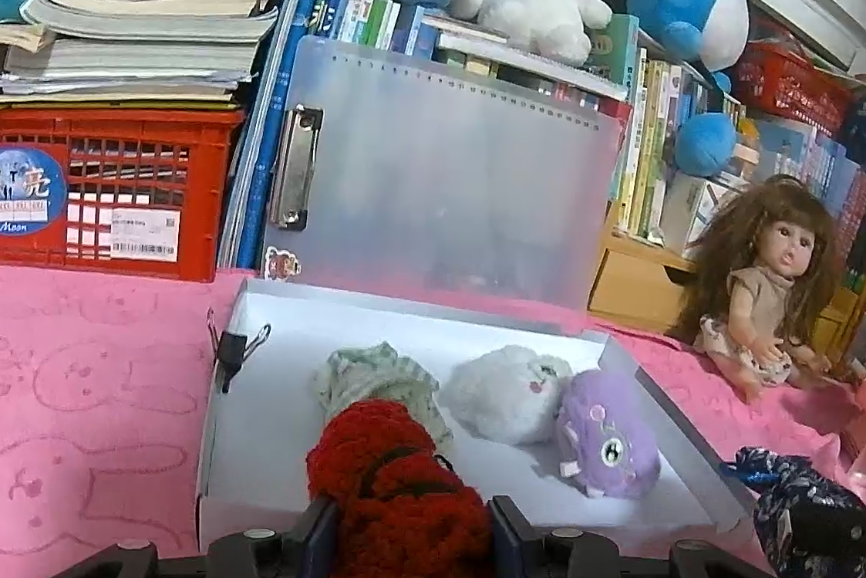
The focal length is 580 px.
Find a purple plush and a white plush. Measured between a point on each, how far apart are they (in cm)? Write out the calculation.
Purple plush: at (609, 452), depth ≈ 29.9 cm
White plush: at (506, 393), depth ≈ 33.5 cm
Offset in the image plane ≈ 6.1 cm
Depth offset = 33.5 - 29.9 = 3.6 cm
Total distance = √(offset in the image plane² + depth offset²) = √(6.1² + 3.6²) = 7.1 cm
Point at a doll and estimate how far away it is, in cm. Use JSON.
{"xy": [767, 264], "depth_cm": 53.5}
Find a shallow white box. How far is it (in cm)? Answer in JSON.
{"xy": [262, 427], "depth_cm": 29.2}
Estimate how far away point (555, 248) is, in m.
0.531
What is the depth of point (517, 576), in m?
0.103
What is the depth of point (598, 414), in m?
0.304
